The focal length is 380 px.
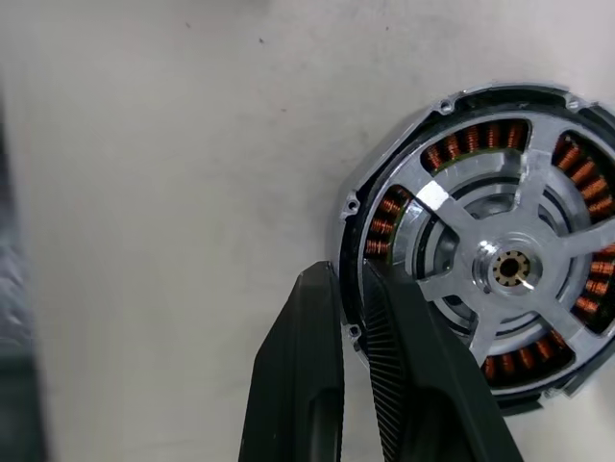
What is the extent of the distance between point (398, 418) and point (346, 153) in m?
0.09

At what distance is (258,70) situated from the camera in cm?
12.5

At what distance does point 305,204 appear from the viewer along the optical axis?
0.13 m

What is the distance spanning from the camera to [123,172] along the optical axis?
0.12m

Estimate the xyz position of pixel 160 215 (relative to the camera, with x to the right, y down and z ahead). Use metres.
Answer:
(-0.045, -0.005, 0.122)

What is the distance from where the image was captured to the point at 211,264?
12.4 cm

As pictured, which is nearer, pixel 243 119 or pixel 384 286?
pixel 384 286

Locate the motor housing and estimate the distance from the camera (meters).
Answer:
(480, 270), 0.096 meters

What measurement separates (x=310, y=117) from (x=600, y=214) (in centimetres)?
8.8

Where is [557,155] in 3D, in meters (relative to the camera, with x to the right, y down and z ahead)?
(0.068, -0.020, 0.100)

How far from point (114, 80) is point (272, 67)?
5.0 centimetres

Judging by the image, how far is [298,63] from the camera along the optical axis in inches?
5.04

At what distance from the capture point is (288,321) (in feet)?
0.24

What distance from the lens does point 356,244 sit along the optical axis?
10.4cm

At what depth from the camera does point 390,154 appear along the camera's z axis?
105mm

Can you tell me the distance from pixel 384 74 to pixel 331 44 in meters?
0.02

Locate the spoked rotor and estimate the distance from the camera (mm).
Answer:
(500, 252), 94 mm

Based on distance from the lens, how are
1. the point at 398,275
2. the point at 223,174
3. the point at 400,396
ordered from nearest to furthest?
1. the point at 400,396
2. the point at 398,275
3. the point at 223,174

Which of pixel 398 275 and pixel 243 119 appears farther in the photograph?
pixel 243 119
